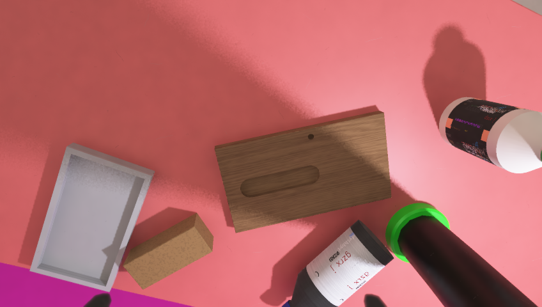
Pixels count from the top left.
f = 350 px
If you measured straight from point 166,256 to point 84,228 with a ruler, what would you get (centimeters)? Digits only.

11.6

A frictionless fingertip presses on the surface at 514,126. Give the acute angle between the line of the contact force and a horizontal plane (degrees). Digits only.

35

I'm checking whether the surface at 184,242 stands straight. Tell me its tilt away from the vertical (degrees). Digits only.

90

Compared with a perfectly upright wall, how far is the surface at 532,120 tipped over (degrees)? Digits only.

35

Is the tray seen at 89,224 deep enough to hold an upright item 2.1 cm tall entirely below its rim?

no

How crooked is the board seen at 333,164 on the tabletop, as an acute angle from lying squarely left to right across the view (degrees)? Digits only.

11

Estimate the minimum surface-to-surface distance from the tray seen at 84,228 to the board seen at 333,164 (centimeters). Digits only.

8.2

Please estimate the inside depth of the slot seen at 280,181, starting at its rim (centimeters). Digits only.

0.8

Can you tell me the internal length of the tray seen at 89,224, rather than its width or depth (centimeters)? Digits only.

16.6

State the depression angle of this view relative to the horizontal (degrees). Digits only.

72

